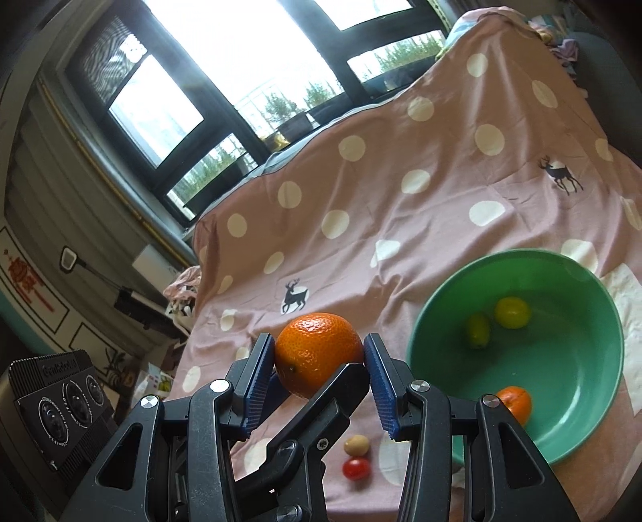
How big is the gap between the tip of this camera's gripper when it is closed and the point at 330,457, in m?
0.200

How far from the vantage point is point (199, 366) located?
0.505m

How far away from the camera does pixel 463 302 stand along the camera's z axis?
227mm

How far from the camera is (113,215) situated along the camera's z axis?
984 mm

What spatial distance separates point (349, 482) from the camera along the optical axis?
19.3 cm

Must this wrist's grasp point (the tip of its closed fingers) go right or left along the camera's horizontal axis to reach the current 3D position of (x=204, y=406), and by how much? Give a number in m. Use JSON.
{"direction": "left", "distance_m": 0.038}

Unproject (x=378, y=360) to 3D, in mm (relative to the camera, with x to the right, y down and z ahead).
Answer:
(24, 34, 94)

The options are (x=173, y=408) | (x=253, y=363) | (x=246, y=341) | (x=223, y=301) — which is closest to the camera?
(x=173, y=408)

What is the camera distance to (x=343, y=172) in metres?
0.540

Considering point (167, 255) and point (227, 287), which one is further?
point (167, 255)

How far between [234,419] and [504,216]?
41.0cm

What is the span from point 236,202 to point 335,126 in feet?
1.122

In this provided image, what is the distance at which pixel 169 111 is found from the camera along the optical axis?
3.136 ft

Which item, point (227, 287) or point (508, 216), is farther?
point (227, 287)

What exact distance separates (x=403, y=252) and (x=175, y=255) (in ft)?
4.057

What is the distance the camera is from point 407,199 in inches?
17.83

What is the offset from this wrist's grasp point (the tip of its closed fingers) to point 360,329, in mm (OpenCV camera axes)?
(57, 40, 215)

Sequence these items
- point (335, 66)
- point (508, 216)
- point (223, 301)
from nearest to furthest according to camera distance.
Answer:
point (508, 216), point (223, 301), point (335, 66)

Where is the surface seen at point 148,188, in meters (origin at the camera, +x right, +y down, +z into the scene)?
(-1.022, -0.522, 1.151)

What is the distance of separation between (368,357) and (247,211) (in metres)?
0.635

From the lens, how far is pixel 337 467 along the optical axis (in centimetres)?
21.4

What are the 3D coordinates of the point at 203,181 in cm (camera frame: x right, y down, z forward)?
(-68.0, -55.1, 125.8)

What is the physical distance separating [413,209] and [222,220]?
53.7 cm

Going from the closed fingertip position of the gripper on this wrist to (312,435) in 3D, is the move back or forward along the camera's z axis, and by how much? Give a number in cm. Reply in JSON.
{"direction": "back", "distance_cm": 5.5}

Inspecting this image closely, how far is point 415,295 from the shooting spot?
0.957ft

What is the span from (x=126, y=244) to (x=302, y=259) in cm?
123.7

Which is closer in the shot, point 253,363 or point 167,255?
point 253,363
